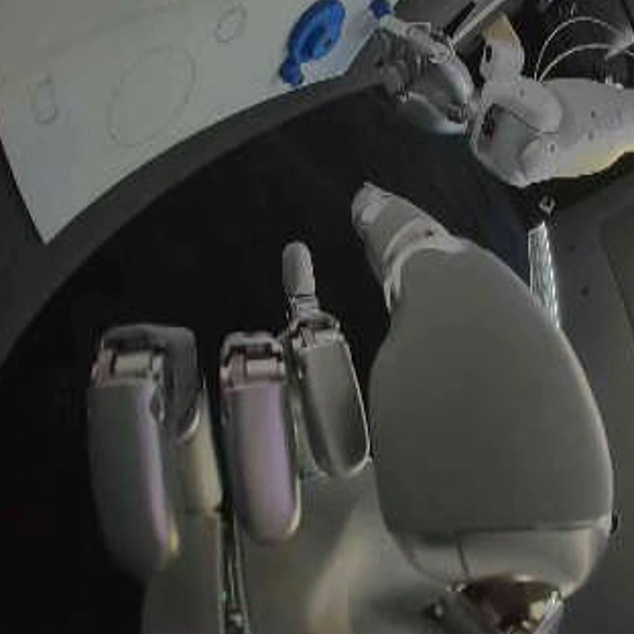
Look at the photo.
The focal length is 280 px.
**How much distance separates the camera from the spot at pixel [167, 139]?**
18.7cm

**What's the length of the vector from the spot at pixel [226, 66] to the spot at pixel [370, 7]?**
18.2cm

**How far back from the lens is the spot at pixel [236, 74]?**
19.0cm

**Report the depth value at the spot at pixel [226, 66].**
17.2cm

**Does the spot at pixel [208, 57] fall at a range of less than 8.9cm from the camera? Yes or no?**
No

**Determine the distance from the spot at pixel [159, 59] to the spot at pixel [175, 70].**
1.8cm

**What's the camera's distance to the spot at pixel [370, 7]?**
22.4cm

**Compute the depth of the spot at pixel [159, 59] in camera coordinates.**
12.0cm

